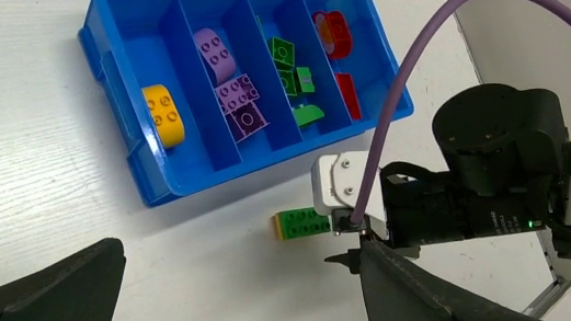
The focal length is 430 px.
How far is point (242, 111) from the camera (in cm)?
46.3
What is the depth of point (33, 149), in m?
0.38
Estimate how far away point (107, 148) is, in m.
0.42
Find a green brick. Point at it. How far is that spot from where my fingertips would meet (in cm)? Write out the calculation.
Where the fingertips would meet: pixel (239, 250), depth ≈ 14.9 cm
Green brick: pixel (303, 221), depth ≈ 48.6 cm
Forward = object depth − fingertip depth = 48.6 − 14.9 = 33.7 cm
Right of the fingertips ≈ 6.0 cm
Down from the fingertips ≈ 0.6 cm
Total distance = √(forward² + right² + down²) = √(33.7² + 6.0² + 0.6²) = 34.2 cm
